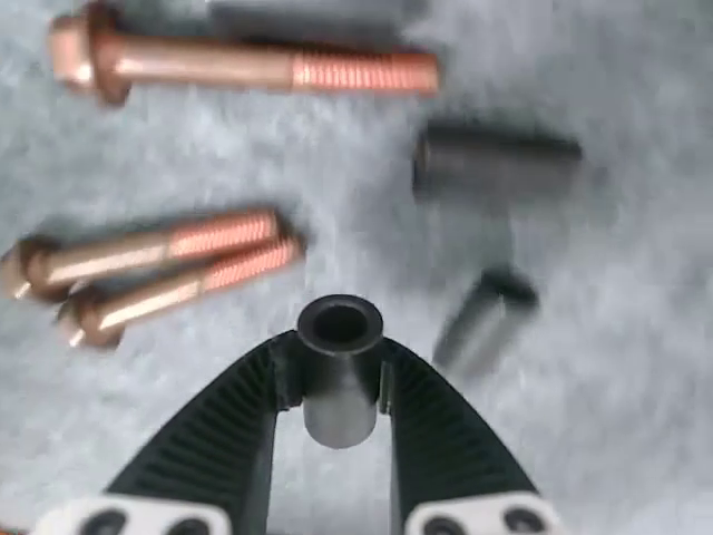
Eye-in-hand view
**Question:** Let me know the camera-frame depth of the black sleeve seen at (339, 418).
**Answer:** About 0.122 m from the camera.

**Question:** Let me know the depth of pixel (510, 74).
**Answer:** About 0.109 m from the camera.

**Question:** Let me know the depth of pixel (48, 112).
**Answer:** About 0.118 m from the camera.

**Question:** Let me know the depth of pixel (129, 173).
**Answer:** About 0.128 m from the camera.

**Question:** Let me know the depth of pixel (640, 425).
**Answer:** About 0.184 m from the camera.

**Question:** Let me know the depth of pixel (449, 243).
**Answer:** About 0.138 m from the camera.

